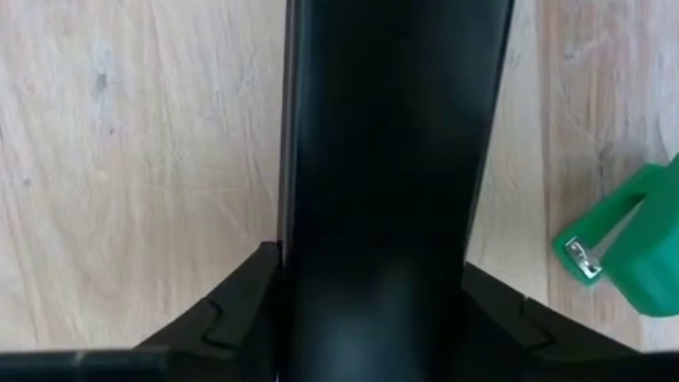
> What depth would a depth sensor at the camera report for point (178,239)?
111 mm.
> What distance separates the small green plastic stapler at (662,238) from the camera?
94 mm.
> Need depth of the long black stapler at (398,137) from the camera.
69 mm.
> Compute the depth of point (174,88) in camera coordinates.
104 mm.
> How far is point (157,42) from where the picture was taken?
102 mm.
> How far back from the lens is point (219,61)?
104 mm.
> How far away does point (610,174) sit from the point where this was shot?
116 mm.
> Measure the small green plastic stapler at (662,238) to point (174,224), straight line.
109 mm.
